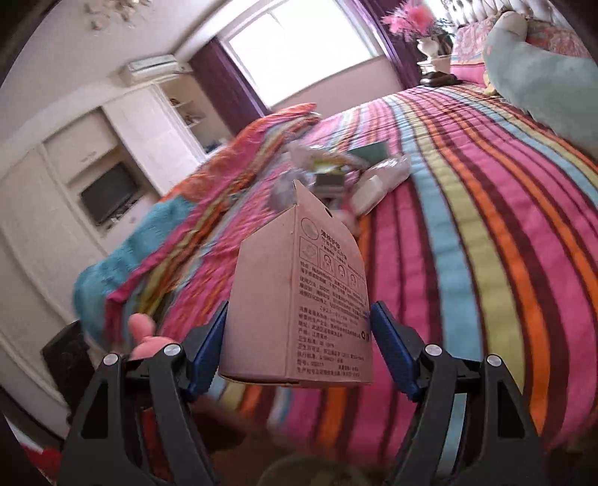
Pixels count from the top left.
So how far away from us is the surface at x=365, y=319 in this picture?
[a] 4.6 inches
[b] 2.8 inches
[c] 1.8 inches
a

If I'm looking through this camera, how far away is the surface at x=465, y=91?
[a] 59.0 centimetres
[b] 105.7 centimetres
a

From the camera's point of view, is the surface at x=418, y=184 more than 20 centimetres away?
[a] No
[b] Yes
b

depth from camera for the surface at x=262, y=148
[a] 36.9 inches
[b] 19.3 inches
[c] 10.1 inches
a

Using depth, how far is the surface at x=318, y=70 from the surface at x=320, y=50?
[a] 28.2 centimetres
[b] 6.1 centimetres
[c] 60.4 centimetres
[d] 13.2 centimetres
a

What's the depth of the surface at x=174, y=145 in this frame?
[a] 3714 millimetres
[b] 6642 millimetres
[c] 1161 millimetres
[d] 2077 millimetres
d

